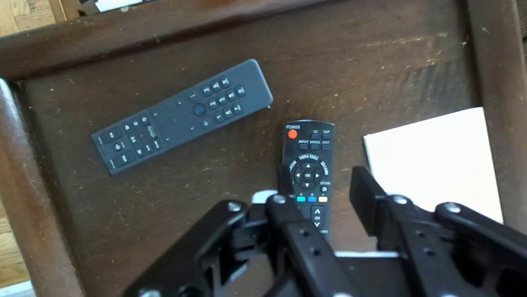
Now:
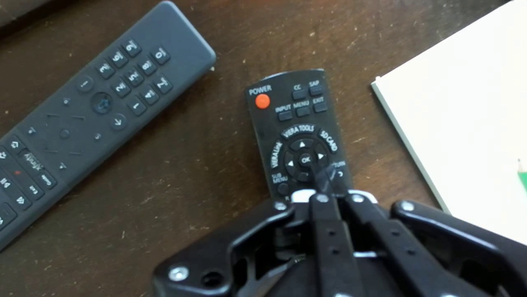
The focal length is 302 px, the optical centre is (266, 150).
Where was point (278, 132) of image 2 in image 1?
[296, 155]
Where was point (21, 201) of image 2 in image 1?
[139, 152]
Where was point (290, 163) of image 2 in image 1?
[298, 175]
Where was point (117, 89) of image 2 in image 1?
[211, 104]
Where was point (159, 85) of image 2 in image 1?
[235, 108]
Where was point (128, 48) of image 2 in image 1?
[223, 82]
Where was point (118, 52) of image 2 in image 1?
[217, 82]
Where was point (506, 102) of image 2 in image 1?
[446, 172]
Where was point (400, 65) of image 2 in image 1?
[386, 130]
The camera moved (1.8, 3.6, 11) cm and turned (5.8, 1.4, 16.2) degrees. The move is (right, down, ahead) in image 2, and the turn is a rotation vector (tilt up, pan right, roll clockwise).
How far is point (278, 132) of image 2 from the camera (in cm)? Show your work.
In image 1: (296, 155)
Lens distortion: small
With the camera's turn undone = (296, 155) rotated by (-5.8, -1.4, -16.2) degrees = (293, 178)
Disparity in y = 178 - 132 = 46 px
Pixels from centre = 178 - 150 = 28 px
Depth = (focal length · move down - pixels from centre · move ahead) / disparity = (302 · 3.6 - 28 · 11) / 46 = (1087.2 - 308) / 46 = 779.2 / 46 = 16.9 cm
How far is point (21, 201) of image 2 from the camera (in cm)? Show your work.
In image 1: (139, 152)
Lens distortion: small
With the camera's turn undone = (139, 152) rotated by (-5.8, -1.4, -16.2) degrees = (139, 220)
Disparity in x = 139 - 21 = 118 px
Pixels from centre = 139 - 266 = -127 px
Depth = (focal length · move right - pixels from centre · move ahead) / disparity = (302 · 1.8 - (-127) · 11) / 118 = (543.6 - (-1397)) / 118 = 1940.6 / 118 = 16.4 cm
